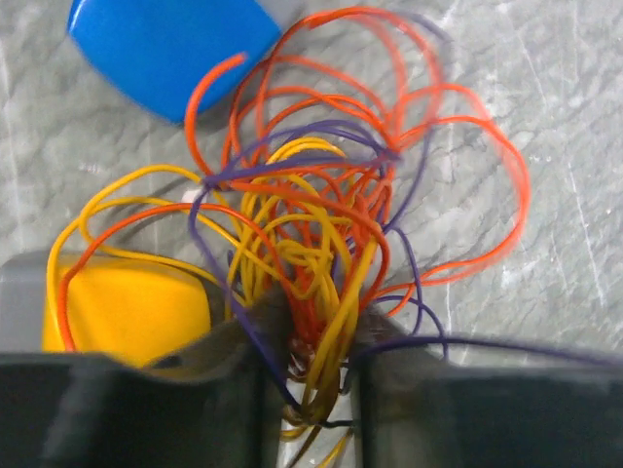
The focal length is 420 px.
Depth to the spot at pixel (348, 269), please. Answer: Approximately 11.3 centimeters.
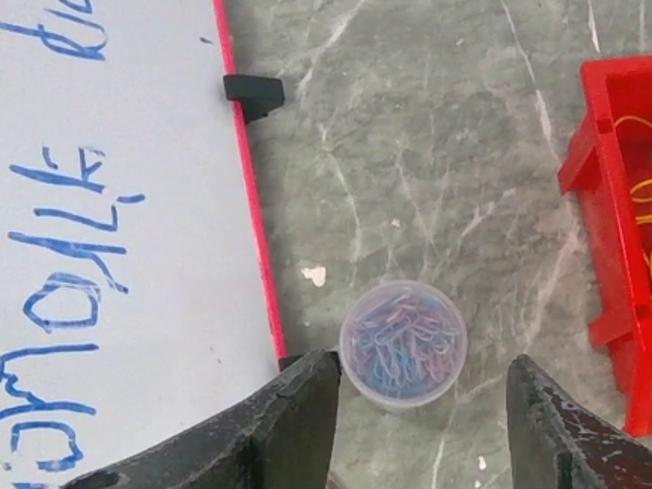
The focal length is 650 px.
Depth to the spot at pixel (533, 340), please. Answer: Approximately 34.2 centimeters.
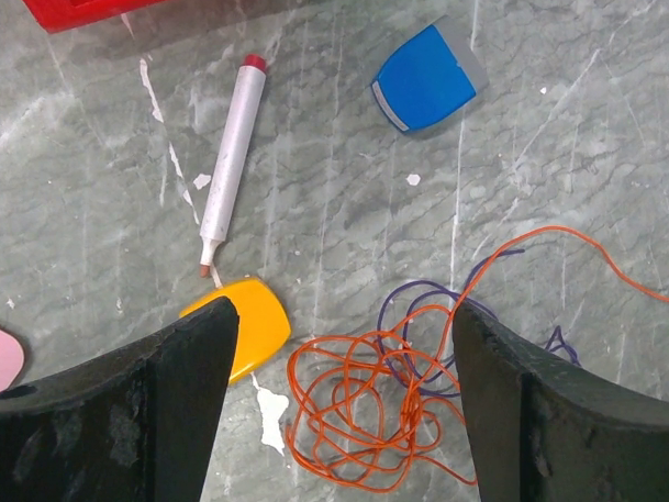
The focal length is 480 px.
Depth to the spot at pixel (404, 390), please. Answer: Approximately 27.3 centimeters.
